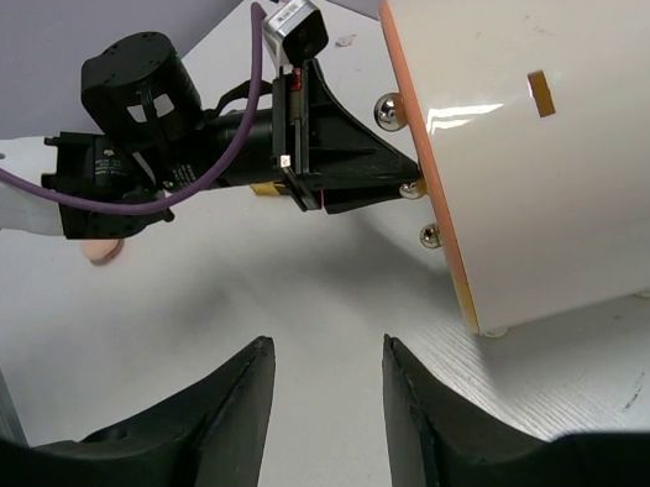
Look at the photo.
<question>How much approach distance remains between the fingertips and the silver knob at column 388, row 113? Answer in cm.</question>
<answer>19.0 cm</answer>
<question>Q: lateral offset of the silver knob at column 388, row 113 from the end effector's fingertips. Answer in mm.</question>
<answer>right: 29 mm</answer>
